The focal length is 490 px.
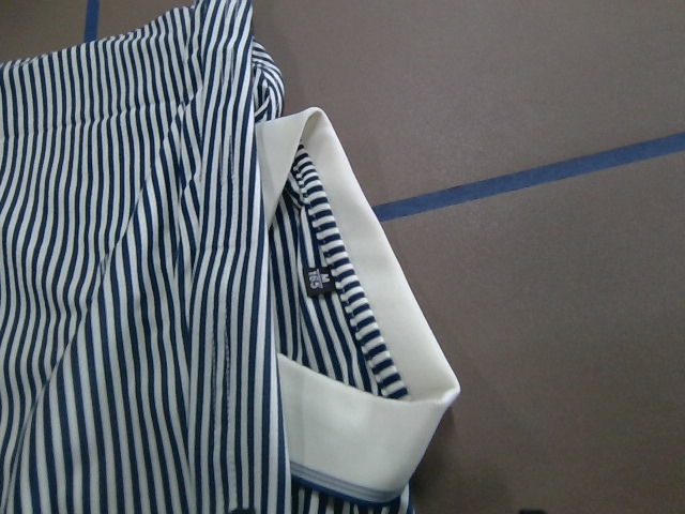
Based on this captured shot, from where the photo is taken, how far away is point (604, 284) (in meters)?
0.217

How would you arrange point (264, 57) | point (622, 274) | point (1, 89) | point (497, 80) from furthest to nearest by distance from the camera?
point (1, 89)
point (264, 57)
point (497, 80)
point (622, 274)

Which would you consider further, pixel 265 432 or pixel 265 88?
pixel 265 88

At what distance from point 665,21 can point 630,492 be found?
0.251 metres

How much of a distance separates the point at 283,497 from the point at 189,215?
5.48 inches

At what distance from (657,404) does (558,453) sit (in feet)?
0.144

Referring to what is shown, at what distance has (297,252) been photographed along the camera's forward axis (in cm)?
23.7

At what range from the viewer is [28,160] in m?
0.299

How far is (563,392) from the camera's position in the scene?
7.86 inches

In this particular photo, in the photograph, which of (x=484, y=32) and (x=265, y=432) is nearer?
(x=265, y=432)

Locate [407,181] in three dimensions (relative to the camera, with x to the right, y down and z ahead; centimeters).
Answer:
(3.3, -3.8, 25.7)

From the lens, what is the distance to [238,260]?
0.226 metres

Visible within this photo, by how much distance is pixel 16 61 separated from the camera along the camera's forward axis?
0.333 m

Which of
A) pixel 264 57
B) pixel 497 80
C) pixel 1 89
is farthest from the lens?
pixel 1 89

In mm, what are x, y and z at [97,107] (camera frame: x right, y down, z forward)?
(-153, -92, 307)

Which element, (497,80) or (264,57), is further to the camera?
(264,57)

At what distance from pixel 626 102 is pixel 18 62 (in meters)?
0.379

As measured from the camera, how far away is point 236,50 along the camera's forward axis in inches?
11.26

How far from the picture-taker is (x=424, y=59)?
0.294 metres

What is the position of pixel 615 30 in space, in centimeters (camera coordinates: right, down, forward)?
(15.5, -12.8, 28.0)

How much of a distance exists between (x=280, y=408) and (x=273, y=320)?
0.038 metres

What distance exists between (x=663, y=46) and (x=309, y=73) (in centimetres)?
19.9

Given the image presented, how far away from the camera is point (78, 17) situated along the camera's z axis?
36.8 centimetres
